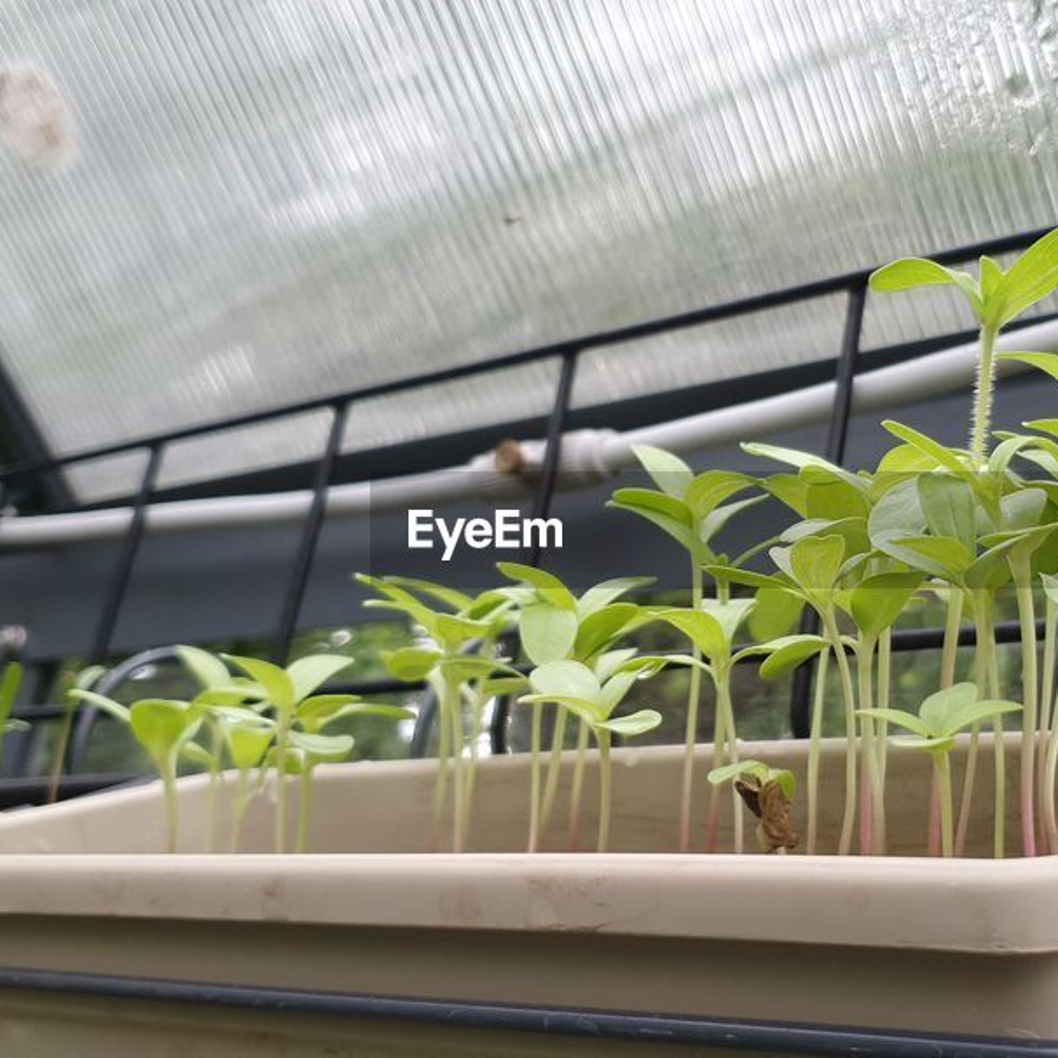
### What is the maximum extent of the seedling at x=692, y=531, in meters?
0.085 meters

### What's the depth to the seedling at x=692, y=531, in meters?
0.385 meters

